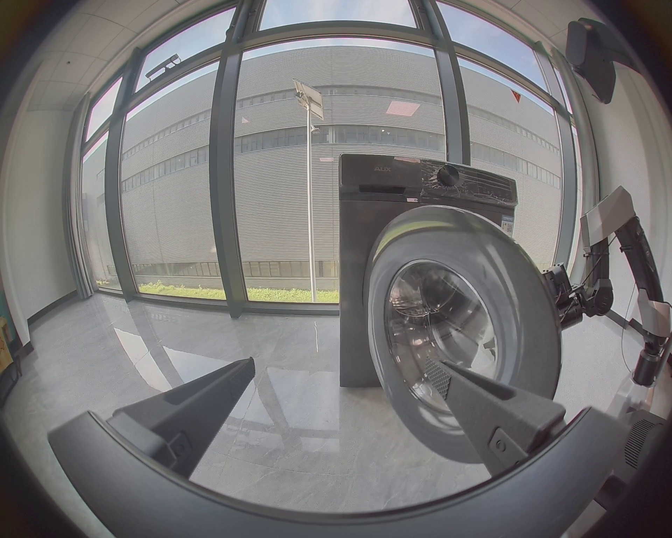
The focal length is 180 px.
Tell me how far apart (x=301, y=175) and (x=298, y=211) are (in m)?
0.22

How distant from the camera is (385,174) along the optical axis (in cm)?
42.0

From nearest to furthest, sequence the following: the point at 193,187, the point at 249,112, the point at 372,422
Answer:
the point at 372,422 < the point at 249,112 < the point at 193,187

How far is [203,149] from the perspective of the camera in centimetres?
94.5

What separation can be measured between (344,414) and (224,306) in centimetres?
115.3

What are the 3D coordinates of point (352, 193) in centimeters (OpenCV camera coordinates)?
(4.3, -19.3, 44.3)

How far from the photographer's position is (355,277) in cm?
51.5

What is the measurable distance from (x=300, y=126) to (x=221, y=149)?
50.8 cm

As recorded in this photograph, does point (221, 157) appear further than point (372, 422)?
Yes

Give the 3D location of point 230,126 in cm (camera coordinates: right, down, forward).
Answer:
(-68.8, -92.8, 89.7)

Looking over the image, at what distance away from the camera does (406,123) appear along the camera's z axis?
896mm

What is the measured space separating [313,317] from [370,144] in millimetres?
1172

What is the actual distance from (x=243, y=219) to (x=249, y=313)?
2.239 ft

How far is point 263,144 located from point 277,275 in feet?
2.88

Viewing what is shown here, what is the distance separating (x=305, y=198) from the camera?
3.516 feet

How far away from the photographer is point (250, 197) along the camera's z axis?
1074 millimetres

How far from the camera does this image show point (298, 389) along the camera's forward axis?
2.211 feet

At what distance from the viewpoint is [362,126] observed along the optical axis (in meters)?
0.92

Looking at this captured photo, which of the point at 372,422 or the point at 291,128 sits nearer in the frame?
the point at 372,422

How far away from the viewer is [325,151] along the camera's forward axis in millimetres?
977

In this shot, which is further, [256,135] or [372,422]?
[256,135]

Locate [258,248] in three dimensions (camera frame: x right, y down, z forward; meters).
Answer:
(-0.524, -0.139, 1.178)

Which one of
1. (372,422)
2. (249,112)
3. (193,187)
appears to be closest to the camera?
(372,422)
